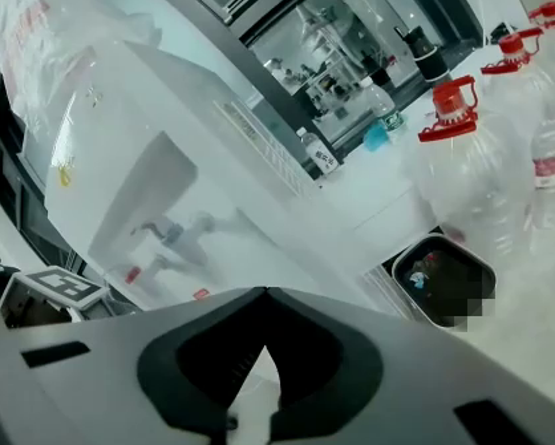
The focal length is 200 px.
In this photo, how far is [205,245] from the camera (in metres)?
0.237

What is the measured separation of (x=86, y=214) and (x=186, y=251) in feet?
0.477

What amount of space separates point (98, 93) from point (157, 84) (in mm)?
64

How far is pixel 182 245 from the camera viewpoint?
17.6 centimetres

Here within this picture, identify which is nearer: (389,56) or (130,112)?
(130,112)

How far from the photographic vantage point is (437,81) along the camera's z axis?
0.461 meters

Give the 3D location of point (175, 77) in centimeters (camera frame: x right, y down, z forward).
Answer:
(-9.7, -13.5, 14.7)

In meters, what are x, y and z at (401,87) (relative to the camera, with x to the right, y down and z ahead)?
(0.565, -0.585, 0.691)

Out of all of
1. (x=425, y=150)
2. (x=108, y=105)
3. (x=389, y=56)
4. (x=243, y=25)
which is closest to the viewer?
(x=108, y=105)

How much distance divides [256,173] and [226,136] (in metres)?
0.045

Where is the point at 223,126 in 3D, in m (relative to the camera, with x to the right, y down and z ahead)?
(-0.052, -0.092, 0.176)

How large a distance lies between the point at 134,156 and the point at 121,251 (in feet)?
0.547

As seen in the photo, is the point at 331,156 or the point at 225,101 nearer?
the point at 225,101

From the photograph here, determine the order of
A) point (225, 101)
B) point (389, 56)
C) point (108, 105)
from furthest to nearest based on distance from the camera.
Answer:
point (389, 56)
point (225, 101)
point (108, 105)

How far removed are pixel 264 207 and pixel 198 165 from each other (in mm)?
67

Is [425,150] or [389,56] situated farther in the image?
[389,56]

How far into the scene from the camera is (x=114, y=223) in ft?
0.657

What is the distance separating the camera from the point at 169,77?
134 millimetres

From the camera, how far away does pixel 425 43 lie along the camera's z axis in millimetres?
394

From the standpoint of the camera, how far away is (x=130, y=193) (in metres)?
0.176

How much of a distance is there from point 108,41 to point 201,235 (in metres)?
0.220

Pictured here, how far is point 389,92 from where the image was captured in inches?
29.56

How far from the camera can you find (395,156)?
533 millimetres
